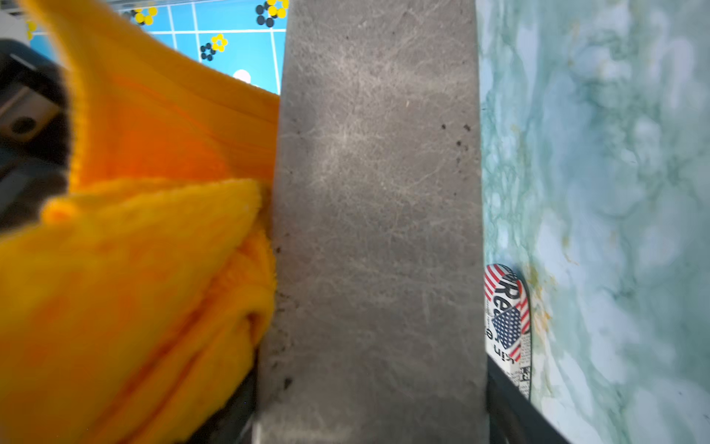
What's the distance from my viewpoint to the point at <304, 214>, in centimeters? 7.2
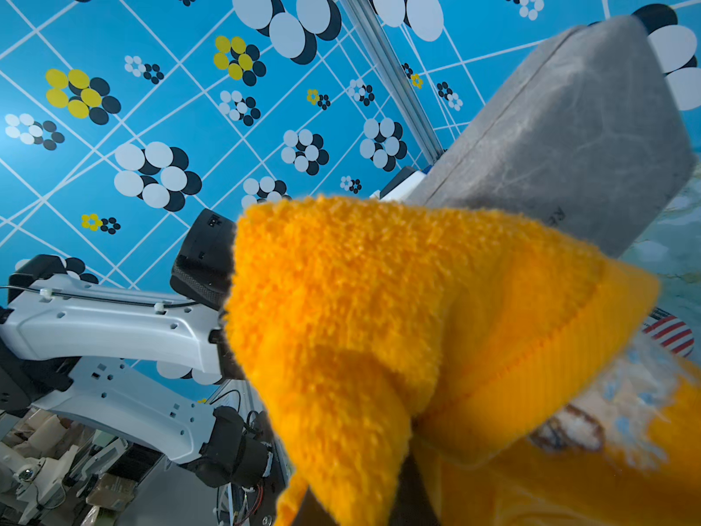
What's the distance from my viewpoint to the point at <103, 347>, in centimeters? 26.4
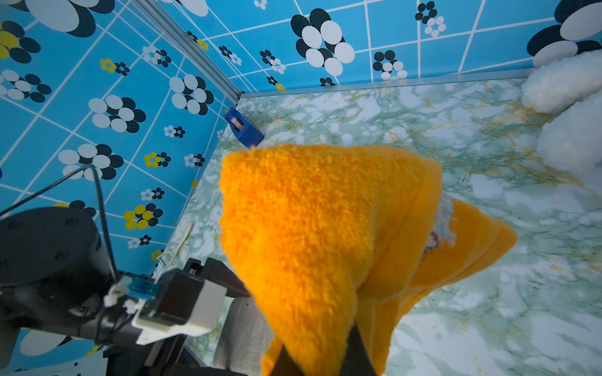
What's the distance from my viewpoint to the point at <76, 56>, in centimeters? 51.2
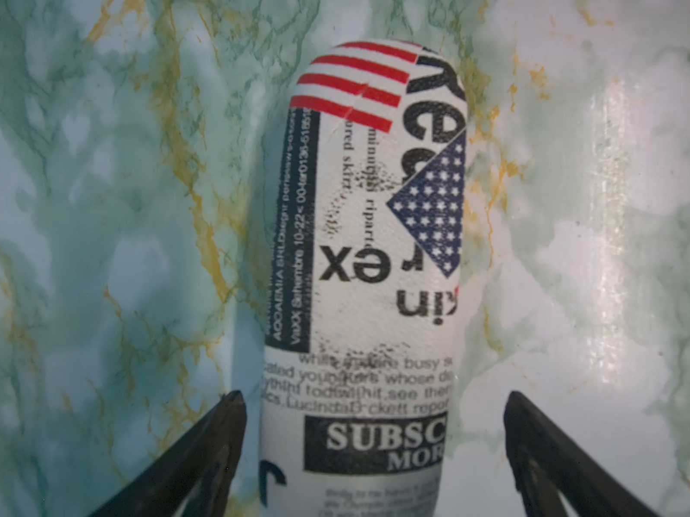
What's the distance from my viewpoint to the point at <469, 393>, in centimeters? 12.1
